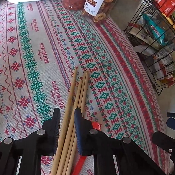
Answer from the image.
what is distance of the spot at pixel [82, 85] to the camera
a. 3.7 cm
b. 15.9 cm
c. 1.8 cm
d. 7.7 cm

b. 15.9 cm

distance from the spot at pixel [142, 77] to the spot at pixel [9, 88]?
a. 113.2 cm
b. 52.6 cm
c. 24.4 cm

c. 24.4 cm

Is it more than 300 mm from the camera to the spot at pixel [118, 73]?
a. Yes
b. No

b. No

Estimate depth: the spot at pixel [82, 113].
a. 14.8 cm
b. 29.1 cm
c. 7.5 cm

a. 14.8 cm

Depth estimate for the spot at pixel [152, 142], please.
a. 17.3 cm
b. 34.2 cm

a. 17.3 cm

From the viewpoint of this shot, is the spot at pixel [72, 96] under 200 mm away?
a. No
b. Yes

b. Yes

